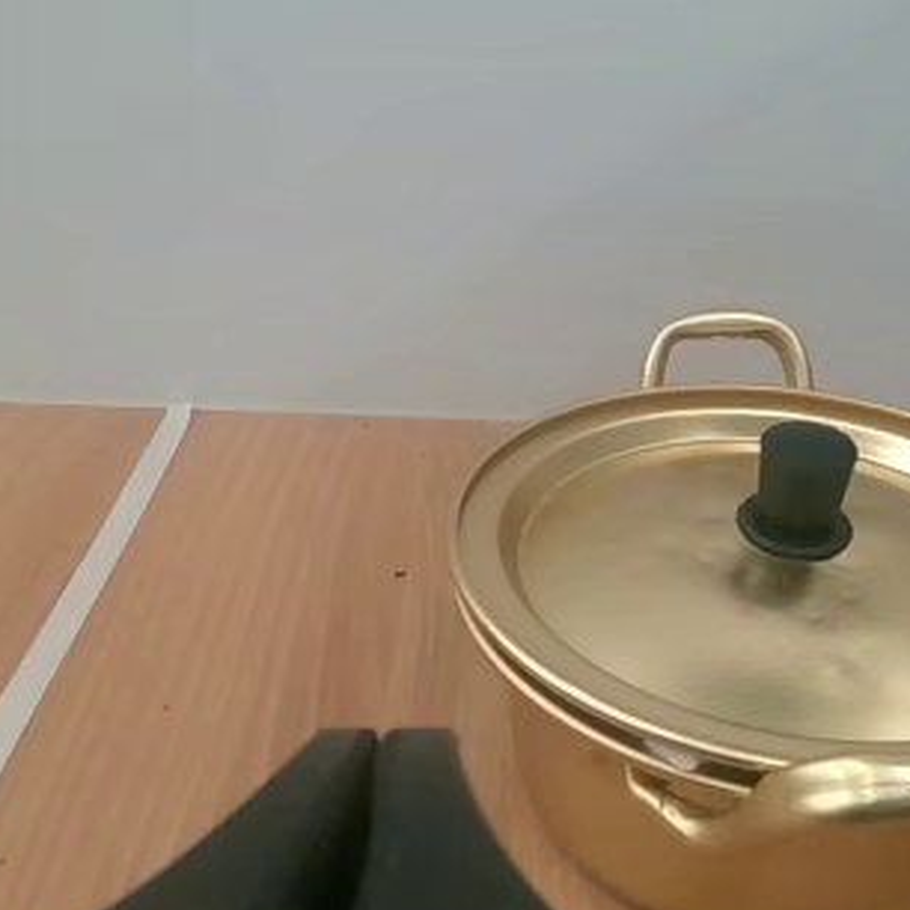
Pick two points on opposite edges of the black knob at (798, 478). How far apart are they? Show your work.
Real size ≈ 3.3 cm
Opposite edges: (790, 560), (805, 424)
Size in pixels = √((805 - 790)² + (560 - 424)²) = 137 px
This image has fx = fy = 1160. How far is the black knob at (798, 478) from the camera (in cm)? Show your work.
Depth = focal length × real size / size in pixels = 1160 × 3.3 / 137 = 27.9 cm
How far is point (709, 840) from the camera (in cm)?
22.7
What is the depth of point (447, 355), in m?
0.482
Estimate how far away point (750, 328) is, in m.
0.366
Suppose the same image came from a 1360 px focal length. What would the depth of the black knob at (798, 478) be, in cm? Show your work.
Depth = focal length × real size / size in pixels = 1360 × 3.3 / 137 = 32.8 cm
